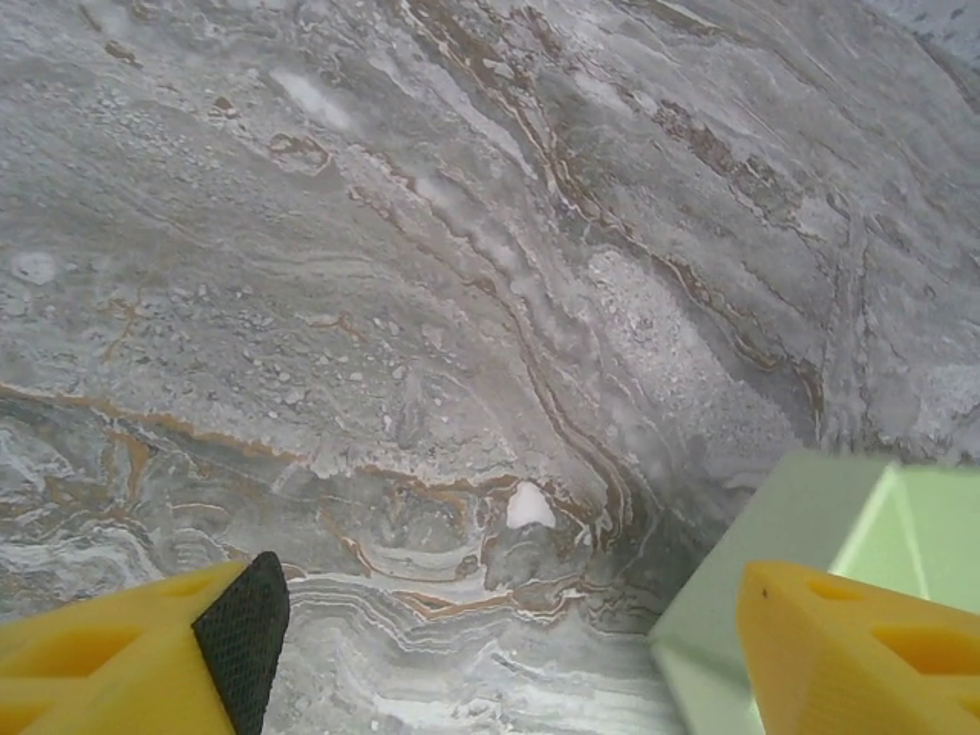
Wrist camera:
Determine whether the box at pixel (781, 529) is within 30 centimeters of the end-effector fingertips. True or false?

True.

